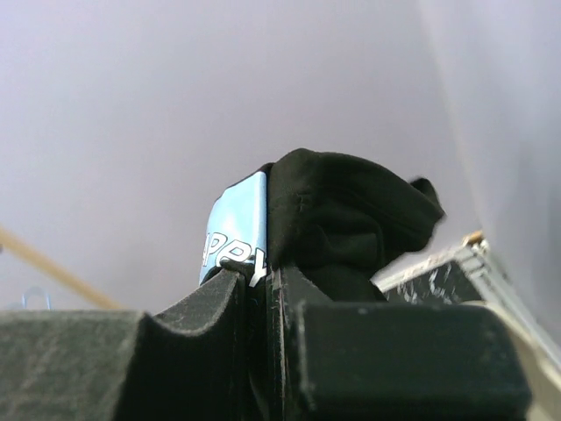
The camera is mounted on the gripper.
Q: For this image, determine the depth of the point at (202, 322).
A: 6.8 centimetres
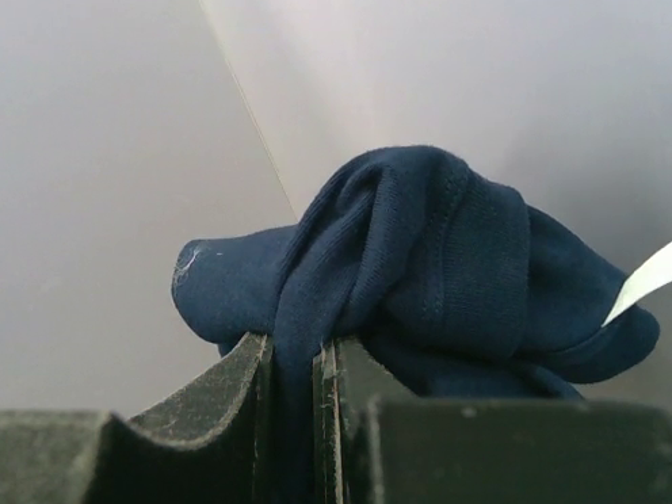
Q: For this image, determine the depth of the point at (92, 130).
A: 48.5 centimetres
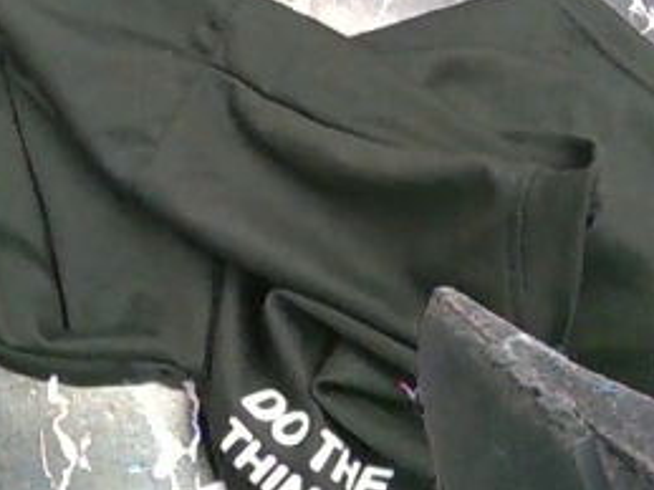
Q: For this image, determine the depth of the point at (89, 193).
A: 33.6 centimetres
